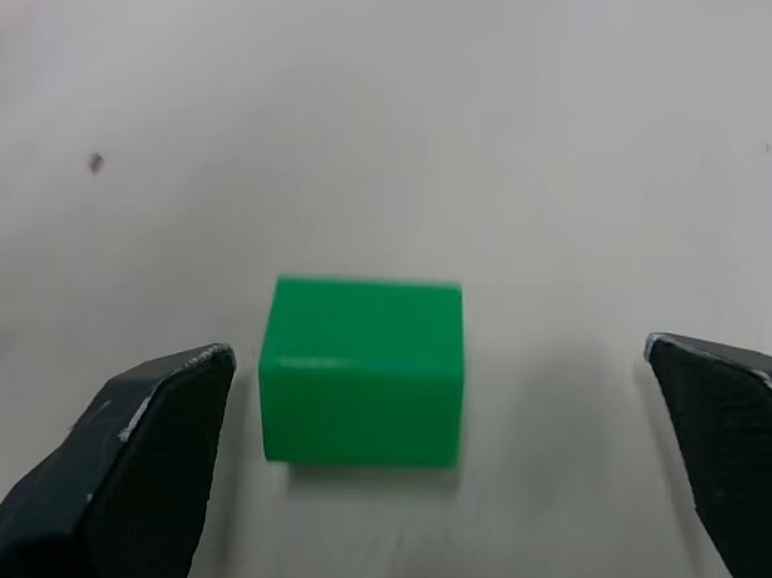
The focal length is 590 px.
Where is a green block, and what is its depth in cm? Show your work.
Location: (363, 355)
Opposite edges: (259, 369), (463, 374)
Size in pixels = sqrt((463 - 259)^2 + (374 - 369)^2) = 204 px
True size: about 2.9 cm
Depth = focal length * true size / size in pixels = 590 * 2.9 / 204 = 8.4 cm
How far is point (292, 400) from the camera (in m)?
0.084
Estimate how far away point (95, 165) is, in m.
0.142
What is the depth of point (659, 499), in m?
0.097
